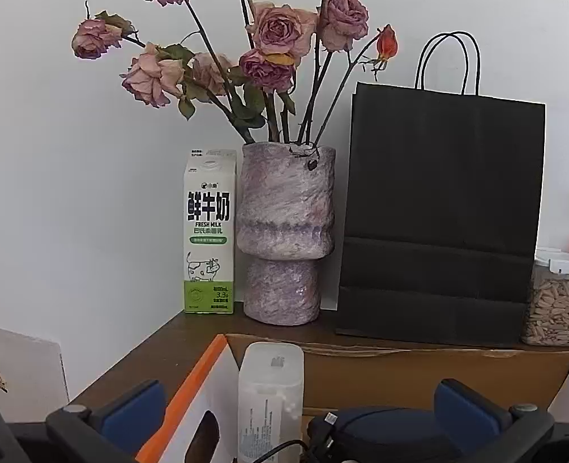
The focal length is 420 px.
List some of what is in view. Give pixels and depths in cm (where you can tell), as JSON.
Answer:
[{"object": "black cable", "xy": [304, 461]}, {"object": "white upright bottle", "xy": [270, 410], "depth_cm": 24.2}]

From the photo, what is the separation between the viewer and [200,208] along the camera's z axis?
0.583 meters

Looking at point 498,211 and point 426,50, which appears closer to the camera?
point 498,211

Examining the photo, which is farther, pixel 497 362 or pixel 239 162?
pixel 239 162

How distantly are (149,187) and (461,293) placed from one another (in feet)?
1.711

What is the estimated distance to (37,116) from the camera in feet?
2.403

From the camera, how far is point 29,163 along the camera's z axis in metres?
0.750

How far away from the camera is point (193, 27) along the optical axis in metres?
0.647

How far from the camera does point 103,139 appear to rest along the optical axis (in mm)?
709

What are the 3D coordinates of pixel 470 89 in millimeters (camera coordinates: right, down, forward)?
(277, -221, 575)

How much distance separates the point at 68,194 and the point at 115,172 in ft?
0.393

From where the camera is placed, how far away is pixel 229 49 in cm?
64.2

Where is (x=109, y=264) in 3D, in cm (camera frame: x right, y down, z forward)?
(-32.6, 5.6, 74.0)

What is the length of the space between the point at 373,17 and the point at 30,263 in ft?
2.633

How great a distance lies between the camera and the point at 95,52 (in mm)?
492

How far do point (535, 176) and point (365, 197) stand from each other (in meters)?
0.224

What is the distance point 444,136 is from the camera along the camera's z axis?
506 millimetres

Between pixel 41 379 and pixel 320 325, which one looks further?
pixel 41 379
